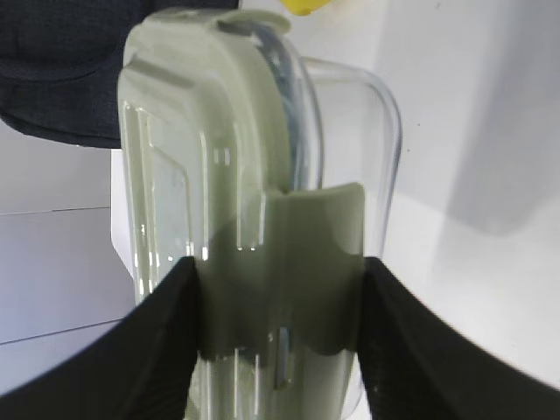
### From the camera, how far is pixel <409, 29>?
[A] 37.0 cm [B] 20.6 cm [C] 66.6 cm [D] 11.4 cm
B

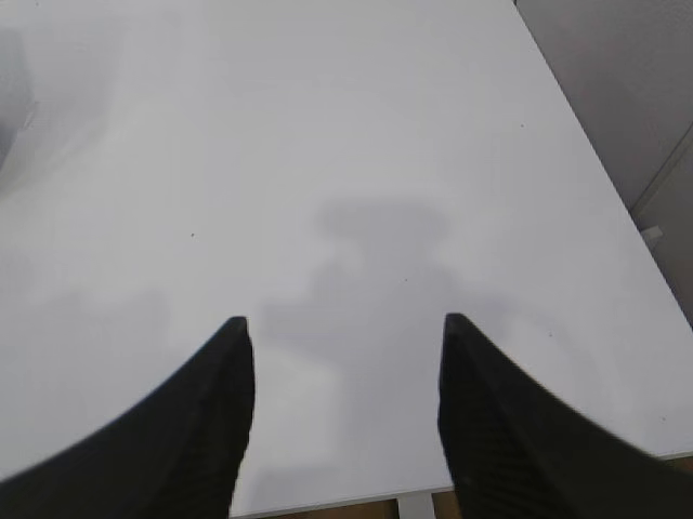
### From the camera, how far is pixel <452, 351>?
[A] 51.8 cm [B] 17.8 cm [C] 10.5 cm [D] 30.4 cm
C

